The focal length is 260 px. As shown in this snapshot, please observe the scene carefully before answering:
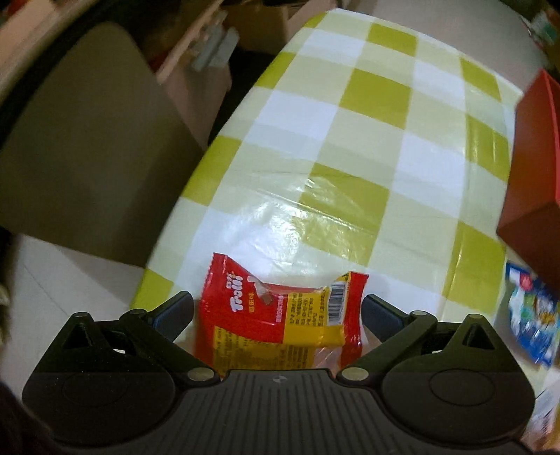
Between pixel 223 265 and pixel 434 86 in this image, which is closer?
pixel 223 265

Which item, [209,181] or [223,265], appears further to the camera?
[209,181]

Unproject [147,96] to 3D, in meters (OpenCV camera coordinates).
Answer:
(-0.080, -0.085, 0.127)

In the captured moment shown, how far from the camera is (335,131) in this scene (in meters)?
0.177

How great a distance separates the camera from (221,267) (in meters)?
0.148

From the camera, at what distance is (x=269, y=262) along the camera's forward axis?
159mm

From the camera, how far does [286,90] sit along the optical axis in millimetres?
190

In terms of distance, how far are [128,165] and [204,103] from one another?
0.497 feet

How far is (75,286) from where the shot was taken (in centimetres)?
45.6

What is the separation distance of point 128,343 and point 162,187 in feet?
0.445

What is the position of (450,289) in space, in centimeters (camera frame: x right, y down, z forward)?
(11.4, 3.5, 14.5)

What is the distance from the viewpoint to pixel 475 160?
0.537ft

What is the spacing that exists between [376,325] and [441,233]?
84 millimetres

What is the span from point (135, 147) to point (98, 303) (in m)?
0.467

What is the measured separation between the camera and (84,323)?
0.072 m

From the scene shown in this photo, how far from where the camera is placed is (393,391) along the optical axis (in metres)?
0.050

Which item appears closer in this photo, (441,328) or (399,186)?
(441,328)

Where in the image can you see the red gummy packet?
(280, 317)
